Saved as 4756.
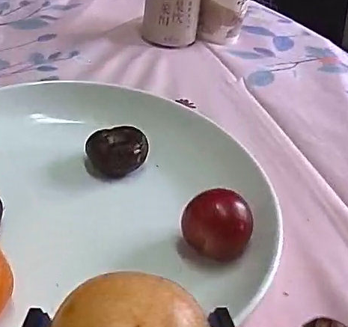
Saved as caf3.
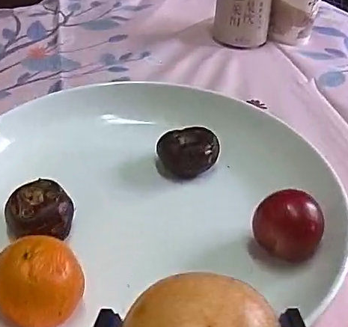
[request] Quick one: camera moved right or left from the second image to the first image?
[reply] Right
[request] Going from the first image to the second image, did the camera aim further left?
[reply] Yes
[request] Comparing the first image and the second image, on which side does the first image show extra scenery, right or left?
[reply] Right
